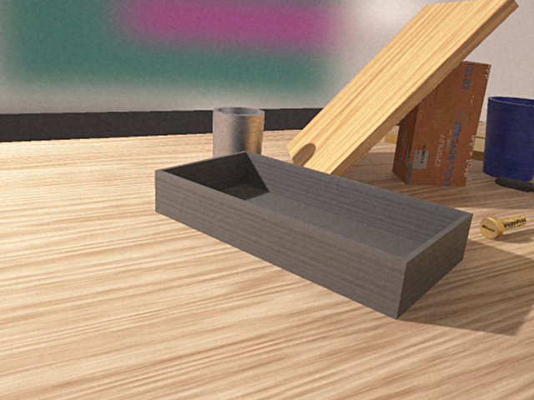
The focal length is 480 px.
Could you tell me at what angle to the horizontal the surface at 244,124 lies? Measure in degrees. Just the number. 90
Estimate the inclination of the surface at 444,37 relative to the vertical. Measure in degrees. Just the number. 40
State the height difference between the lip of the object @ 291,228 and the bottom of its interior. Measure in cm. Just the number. 3
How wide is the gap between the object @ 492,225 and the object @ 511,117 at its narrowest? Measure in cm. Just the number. 14
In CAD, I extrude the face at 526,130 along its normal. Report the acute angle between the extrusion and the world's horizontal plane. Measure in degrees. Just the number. 8
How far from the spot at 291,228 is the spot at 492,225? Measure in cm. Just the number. 16
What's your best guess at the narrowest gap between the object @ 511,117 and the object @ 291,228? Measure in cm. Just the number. 22
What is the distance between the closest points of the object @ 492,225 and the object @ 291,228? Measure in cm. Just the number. 5
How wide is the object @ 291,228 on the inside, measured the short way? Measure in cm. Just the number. 9
